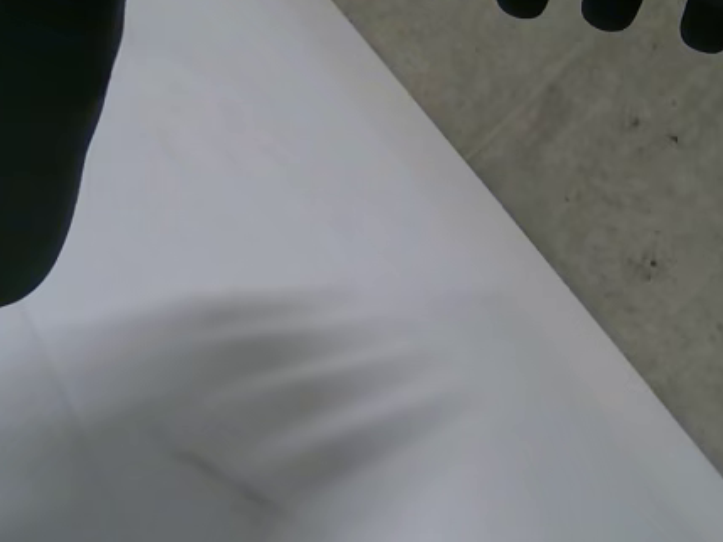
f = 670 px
**Is it more than 600 millimeters from the camera to the point at x=653, y=520? Yes or no?**
No

**Tell me the distance from the viewpoint to the point at x=570, y=118.**
About 650 millimeters

**How far away from the viewer does the point at x=465, y=504 sit?**
About 282 millimeters

**How far away does the point at x=531, y=492 sit from the point where this was shot?**
About 325 millimeters

